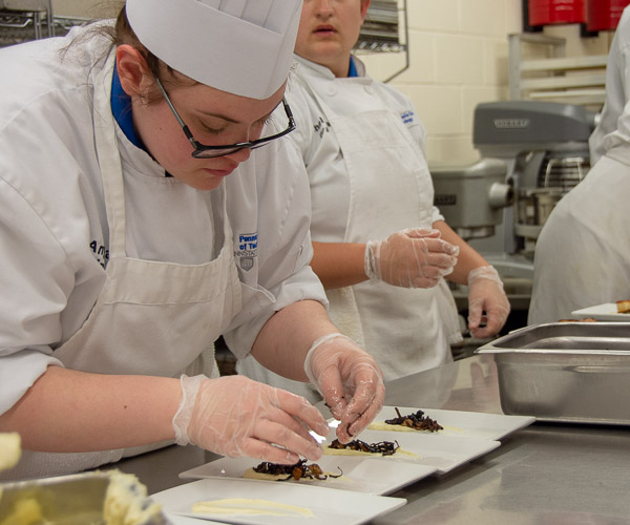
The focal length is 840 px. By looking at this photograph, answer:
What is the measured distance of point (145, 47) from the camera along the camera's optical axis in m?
1.17

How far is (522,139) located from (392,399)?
2.03 meters

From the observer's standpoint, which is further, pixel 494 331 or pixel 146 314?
pixel 494 331

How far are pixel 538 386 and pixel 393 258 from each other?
26.7 inches

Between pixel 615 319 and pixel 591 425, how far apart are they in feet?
2.30

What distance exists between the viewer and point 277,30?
1.19m

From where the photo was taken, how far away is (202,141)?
1.17m

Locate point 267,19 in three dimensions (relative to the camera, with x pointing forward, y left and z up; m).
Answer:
(1.18, 0.07, 0.34)

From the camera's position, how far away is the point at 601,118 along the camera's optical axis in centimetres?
282

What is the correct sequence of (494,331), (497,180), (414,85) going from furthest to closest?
(414,85) > (497,180) > (494,331)

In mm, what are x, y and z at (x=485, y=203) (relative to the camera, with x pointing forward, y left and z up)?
(3199, -646, 225)

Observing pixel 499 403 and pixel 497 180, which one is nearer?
pixel 499 403

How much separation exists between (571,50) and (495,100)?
0.71 m

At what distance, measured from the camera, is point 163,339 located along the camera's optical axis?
1308 mm

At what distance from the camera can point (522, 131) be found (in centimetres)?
340

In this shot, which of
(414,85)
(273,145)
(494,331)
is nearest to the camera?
(273,145)

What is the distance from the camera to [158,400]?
1.11 m

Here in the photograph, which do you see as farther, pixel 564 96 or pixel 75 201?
pixel 564 96

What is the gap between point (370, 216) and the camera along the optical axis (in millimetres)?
2182

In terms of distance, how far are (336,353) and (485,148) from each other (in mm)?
2337

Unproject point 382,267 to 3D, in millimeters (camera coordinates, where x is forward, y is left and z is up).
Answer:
(2018, -162, -11)

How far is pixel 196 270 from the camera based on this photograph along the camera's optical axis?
1.30 meters

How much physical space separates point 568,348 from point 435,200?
1.70 meters
